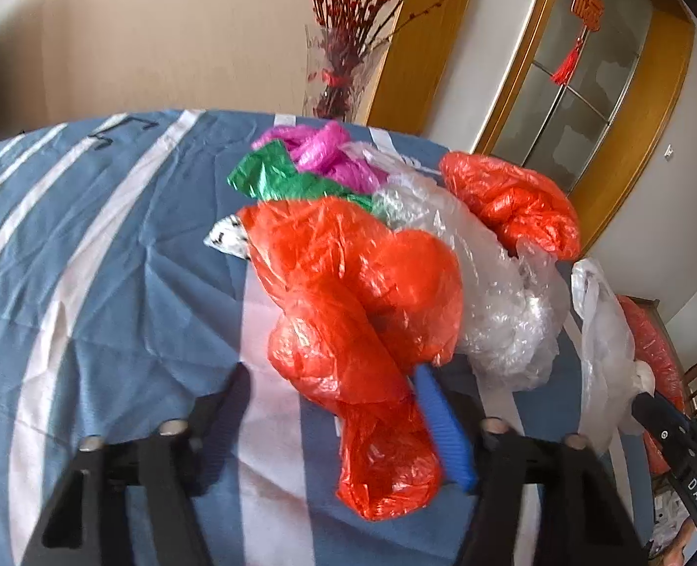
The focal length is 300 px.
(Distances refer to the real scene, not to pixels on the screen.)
Measured point to point, the point at 274,40 and the point at 213,476 are 817 mm apart.
The range from the camera to the point at 213,476 is 62 mm.
The point at 147,273 sits 152 mm from the camera.
Of the point at 295,352 and the point at 448,113, the camera is closer to the point at 295,352.
In this image, the depth of the point at 360,534 is roughly 95 mm.
When the point at 287,431 and the point at 274,40 are compared by camera distance, the farther is the point at 274,40.
